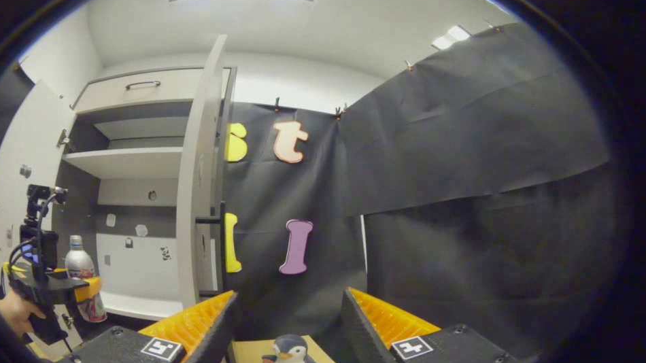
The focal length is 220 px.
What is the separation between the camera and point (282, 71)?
5.493 ft

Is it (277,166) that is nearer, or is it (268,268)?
(268,268)

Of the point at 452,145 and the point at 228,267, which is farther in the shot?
the point at 228,267

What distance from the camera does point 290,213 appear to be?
1.098 m

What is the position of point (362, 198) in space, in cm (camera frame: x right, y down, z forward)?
(20.6, 9.5, 112.2)

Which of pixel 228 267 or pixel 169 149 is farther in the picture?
pixel 228 267

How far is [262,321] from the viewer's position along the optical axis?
853 millimetres

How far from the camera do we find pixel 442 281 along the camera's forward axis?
661mm

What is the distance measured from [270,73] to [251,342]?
2.118 m

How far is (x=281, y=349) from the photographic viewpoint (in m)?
0.436

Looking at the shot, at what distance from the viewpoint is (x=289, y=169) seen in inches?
46.24

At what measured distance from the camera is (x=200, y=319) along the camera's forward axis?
0.270 feet

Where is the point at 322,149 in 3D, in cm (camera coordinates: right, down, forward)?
(0.2, -21.6, 129.9)

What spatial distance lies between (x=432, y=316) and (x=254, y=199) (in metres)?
1.031

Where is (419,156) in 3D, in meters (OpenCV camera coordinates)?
(0.388, -0.120, 0.813)

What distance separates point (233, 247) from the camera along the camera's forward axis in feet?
3.022

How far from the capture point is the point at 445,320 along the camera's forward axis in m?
0.584

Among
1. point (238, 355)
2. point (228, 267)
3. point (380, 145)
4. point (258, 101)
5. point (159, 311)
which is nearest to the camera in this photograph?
point (159, 311)

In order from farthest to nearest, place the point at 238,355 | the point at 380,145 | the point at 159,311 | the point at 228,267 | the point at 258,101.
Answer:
the point at 258,101, the point at 380,145, the point at 228,267, the point at 238,355, the point at 159,311

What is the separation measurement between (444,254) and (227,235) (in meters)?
0.952

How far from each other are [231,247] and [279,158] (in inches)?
23.31

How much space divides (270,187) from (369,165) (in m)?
0.527

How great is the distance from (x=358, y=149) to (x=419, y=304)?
93.3 cm
